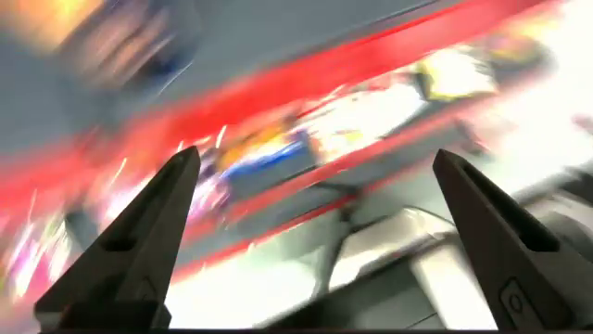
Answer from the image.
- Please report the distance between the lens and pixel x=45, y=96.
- Approximately 22 cm.
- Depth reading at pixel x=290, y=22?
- Approximately 24 cm.
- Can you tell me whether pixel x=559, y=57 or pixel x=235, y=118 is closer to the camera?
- Pixel x=235, y=118.
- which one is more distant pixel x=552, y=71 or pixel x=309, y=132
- Pixel x=552, y=71.
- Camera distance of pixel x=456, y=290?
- Approximately 32 cm.
